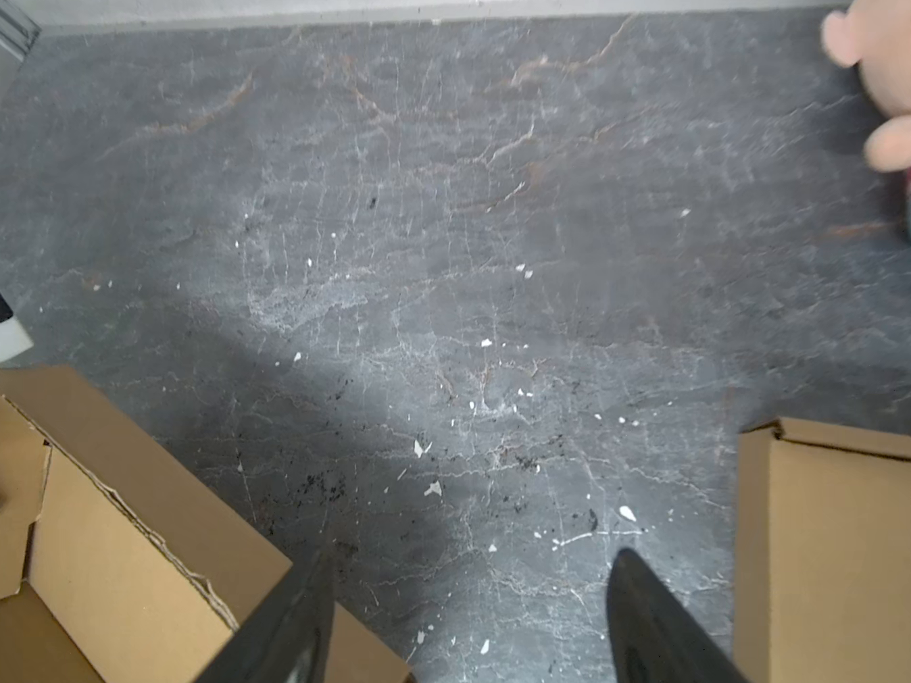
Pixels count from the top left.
Q: Forward distance along the gripper's pointing direction, fingertips to the box at <77, 606>? No need to be exact.
A: 116 mm
Q: Before grasping the box at <77, 606>, should you move the gripper right?
A: no
